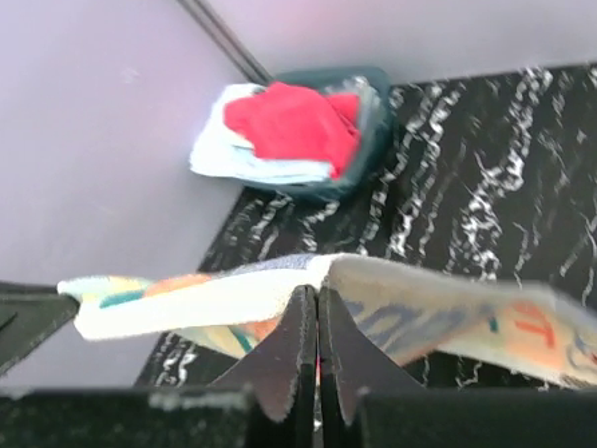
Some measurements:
spatial distance the point at (271,348) to the point at (62,297) (centimetres): 27.0
depth reading for the point at (526,36) (centimetres): 70.8
the point at (271,348) depth value (centimetres): 9.8
viewer distance to the point at (62,297) (centimetres): 32.8
3D dist the point at (226,74) to the point at (186,219) (centimetres): 29.3
the point at (186,219) depth (from camera) (centimetres): 98.9
